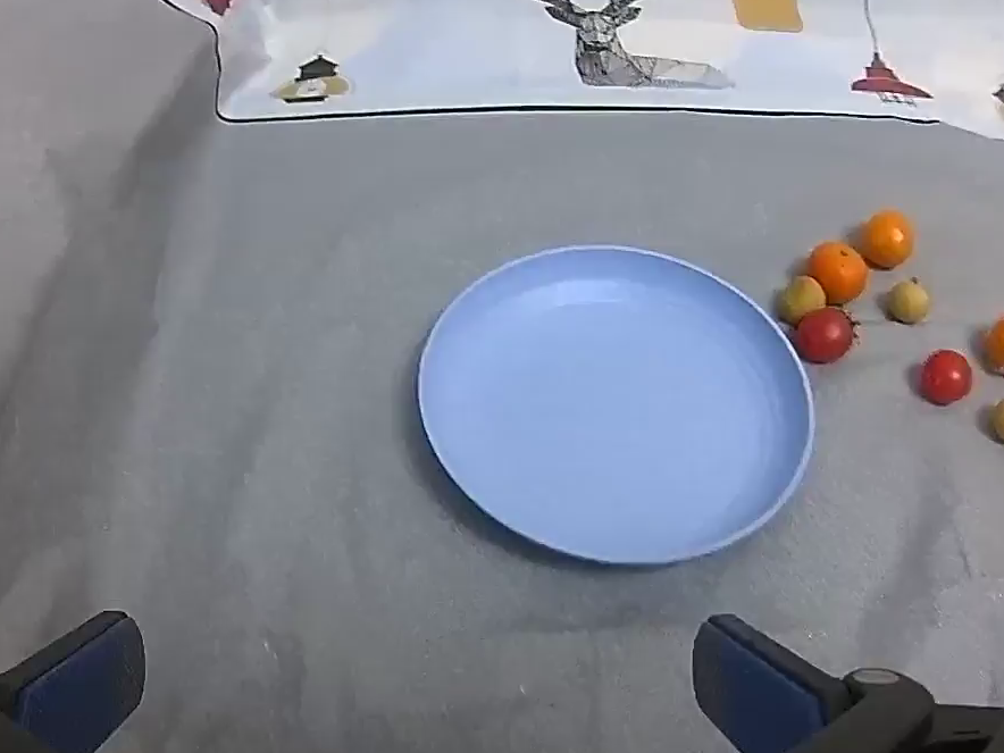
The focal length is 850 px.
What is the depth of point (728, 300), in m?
0.432
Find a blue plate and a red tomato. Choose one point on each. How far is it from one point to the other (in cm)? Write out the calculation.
Blue plate: pixel (616, 403), depth ≈ 41.2 cm
Red tomato: pixel (944, 373), depth ≈ 40.3 cm
Gap across the image ≈ 19.2 cm
Depth gap = 41.2 - 40.3 = 0.9 cm
Distance = √(gap across the image² + depth gap²) = √(19.2² + 0.9²) = 19.2 cm
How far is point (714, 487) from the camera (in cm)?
38.2
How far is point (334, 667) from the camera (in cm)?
34.3
